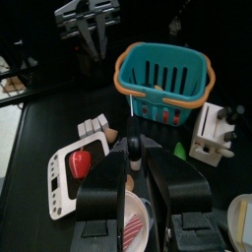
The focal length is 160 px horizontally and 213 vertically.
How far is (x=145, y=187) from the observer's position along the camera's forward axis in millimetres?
410

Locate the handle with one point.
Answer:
(135, 142)

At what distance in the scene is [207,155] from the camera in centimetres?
39.8
